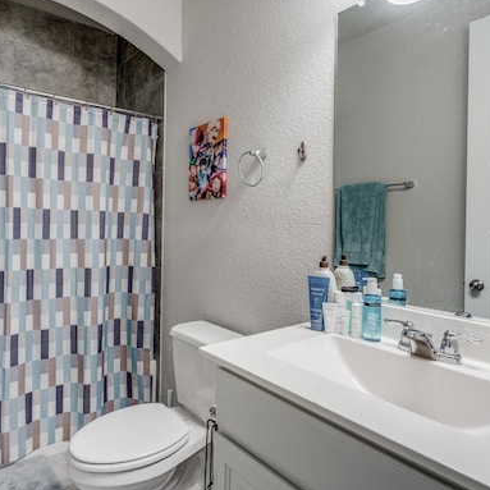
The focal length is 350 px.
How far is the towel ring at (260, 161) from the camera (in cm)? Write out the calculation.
Edge pixels: (252, 149), (252, 187)
True span ≈ 15.7 cm
Span in pixels = 187 − 149 = 38 px
Depth = focal length × true span / span in pixels = 350 × 15.7 / 38 = 144.6 cm
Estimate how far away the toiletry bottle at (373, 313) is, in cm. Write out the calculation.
Edge pixels: (373, 278), (371, 341)
True span ≈ 18.5 cm
Span in pixels = √((373 − 371)² + (341 − 278)²) = 63 px
Depth = focal length × true span / span in pixels = 350 × 18.5 / 63 = 102.8 cm
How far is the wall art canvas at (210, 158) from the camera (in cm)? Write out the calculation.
Edge pixels: (208, 121), (207, 199)
True span ≈ 37.6 cm
Span in pixels = √((208 − 207)² + (199 − 121)²) = 78 px
Depth = focal length × true span / span in pixels = 350 × 37.6 / 78 = 168.7 cm
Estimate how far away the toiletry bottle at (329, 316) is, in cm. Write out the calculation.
Edge pixels: (330, 302), (330, 333)
True span ≈ 9.7 cm
Span in pixels = 333 − 302 = 31 px
Depth = focal length × true span / span in pixels = 350 × 9.7 / 31 = 109.5 cm
